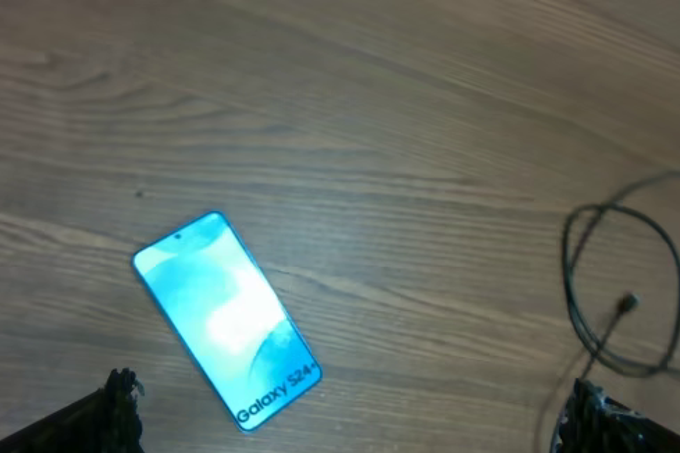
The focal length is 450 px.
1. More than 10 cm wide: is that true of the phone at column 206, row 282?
No.
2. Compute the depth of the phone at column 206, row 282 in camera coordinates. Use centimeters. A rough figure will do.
Roughly 34 cm.
